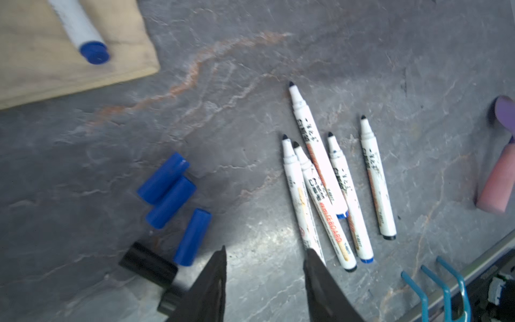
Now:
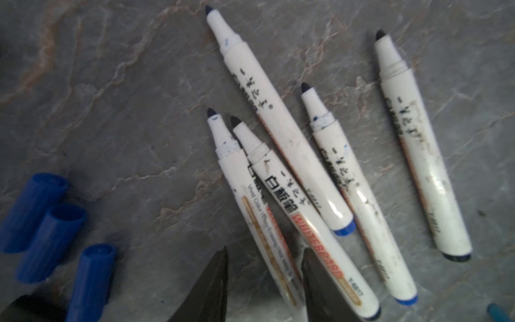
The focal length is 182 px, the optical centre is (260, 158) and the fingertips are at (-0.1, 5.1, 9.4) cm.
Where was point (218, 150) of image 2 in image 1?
[287, 158]
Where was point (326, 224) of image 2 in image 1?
[334, 210]
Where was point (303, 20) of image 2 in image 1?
[330, 99]
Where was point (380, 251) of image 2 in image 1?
[358, 230]
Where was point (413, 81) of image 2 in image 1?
[376, 143]
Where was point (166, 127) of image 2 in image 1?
[254, 139]
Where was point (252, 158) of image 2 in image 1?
[303, 166]
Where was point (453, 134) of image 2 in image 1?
[388, 173]
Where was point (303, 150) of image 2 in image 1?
[328, 167]
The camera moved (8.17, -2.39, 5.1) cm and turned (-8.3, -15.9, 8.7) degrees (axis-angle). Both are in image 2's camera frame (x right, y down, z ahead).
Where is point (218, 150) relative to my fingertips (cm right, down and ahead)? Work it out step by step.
Same point in image 1: (287, 158)
Lens distortion: small
Corrected for the turn = (287, 158) rotated by (8.3, 15.9, -8.7) degrees = (340, 122)
Parallax in x = 340 - 218 = 122 px
Pixels from centre = 340 - 260 = 80 px
Depth = (focal length · move right - pixels from centre · move ahead) / parallax = (182 · 8.17 - 80 · 5.1) / 122 = (1486.94 - 408) / 122 = 1078.94 / 122 = 8.8 cm
Right of the camera = (x - centre x) · depth / focal length = (218 - 260) · 8.8 / 182 = -2.0 cm
Down from the camera = (y - centre y) · depth / focal length = (150 - 158) · 8.8 / 182 = -0.4 cm
From the fingertips = (right, down, depth) - fingertips = (-2.0, -0.4, 8.8) - (-0.1, 5.1, 9.4) = (-1.9, -5.5, -0.6) cm
Between the fingers? no
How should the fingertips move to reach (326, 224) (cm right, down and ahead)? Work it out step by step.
Same point in image 1: (334, 210)
Lens distortion: small
Corrected for the turn = (334, 210) rotated by (8.3, 15.9, -8.7) degrees = (405, 171)
Parallax in x = 405 - 326 = 79 px
Pixels from centre = 405 - 260 = 145 px
Depth = (focal length · move right - pixels from centre · move ahead) / parallax = (182 · 8.17 - 145 · 5.1) / 79 = (1486.94 - 739.5) / 79 = 747.44 / 79 = 9.5 cm
Right of the camera ≈ 3.4 cm
Down from the camera ≈ 3.2 cm
From the fingertips = (right, down, depth) - fingertips = (3.4, 3.2, 9.5) - (-0.1, 5.1, 9.4) = (3.5, -1.9, 0.1) cm
Between the fingers? maybe
